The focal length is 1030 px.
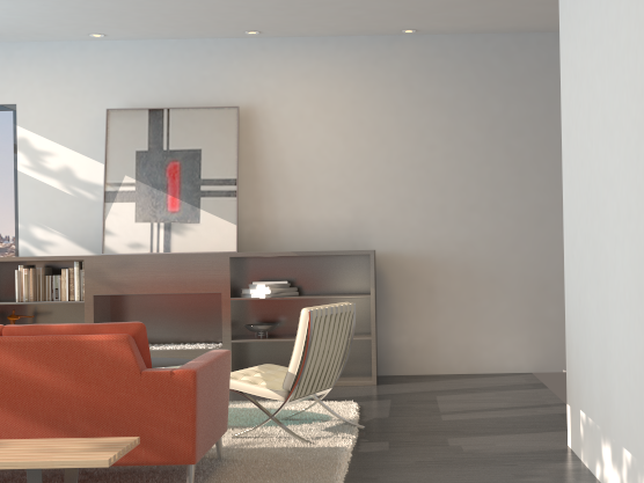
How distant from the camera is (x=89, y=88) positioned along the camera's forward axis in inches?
381

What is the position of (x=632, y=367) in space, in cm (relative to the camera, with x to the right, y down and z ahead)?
(130, 53, 421)

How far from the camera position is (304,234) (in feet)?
31.3

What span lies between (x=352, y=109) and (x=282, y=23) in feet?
3.47

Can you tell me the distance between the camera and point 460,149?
9.44 m

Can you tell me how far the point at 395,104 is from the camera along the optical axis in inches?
373

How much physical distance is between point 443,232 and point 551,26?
6.91ft

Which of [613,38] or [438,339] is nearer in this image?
[613,38]

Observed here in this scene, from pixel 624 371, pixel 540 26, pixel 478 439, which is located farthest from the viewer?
pixel 540 26

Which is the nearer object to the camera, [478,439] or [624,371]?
[624,371]

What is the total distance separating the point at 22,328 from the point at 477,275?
5.37 m

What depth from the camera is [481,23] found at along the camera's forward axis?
9.01 meters

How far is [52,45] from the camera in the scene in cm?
971

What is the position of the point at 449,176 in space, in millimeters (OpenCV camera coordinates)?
(1184, -600, 9438)

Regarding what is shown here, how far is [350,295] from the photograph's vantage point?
29.0ft

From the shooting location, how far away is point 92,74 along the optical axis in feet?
31.8

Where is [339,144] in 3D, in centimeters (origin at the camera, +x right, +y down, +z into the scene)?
(17, -90, 952)

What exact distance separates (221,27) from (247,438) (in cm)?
425

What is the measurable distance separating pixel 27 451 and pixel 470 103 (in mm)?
6087

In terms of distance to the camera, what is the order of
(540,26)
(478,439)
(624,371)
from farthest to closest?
(540,26) → (478,439) → (624,371)

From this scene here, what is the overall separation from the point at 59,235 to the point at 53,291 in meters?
0.74

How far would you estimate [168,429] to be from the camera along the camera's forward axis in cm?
478

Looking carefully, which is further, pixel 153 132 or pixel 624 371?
pixel 153 132
